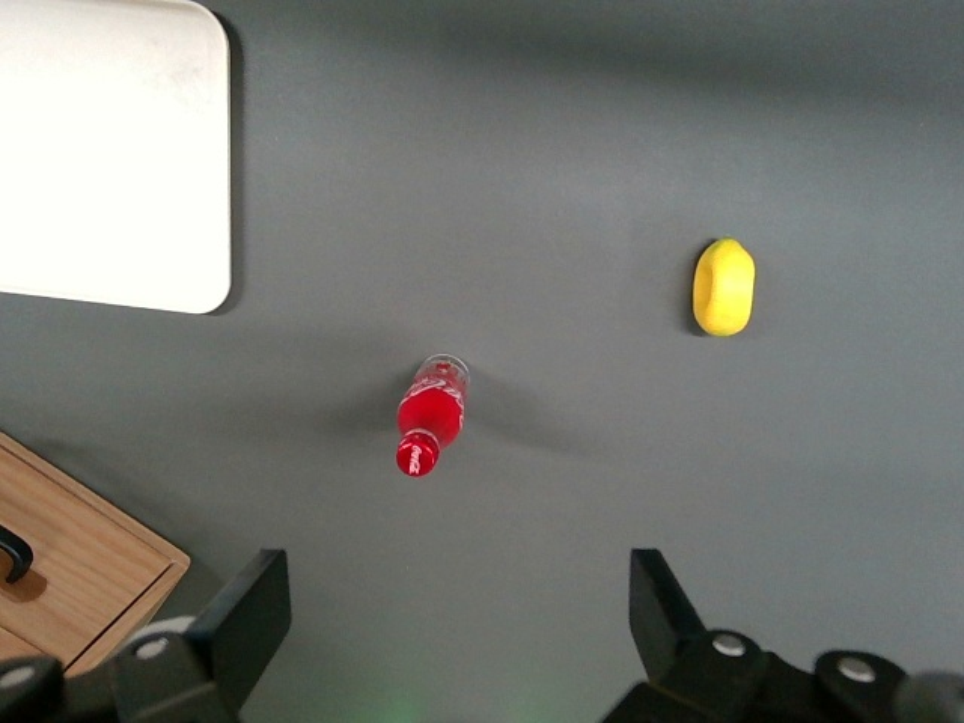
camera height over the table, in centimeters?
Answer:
54.9
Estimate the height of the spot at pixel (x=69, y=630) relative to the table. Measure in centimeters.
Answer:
14.6
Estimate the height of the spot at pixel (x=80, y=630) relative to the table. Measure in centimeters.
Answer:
14.1
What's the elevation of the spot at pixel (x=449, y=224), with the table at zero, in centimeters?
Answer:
0.0
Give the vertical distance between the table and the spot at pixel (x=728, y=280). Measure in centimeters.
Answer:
4.9
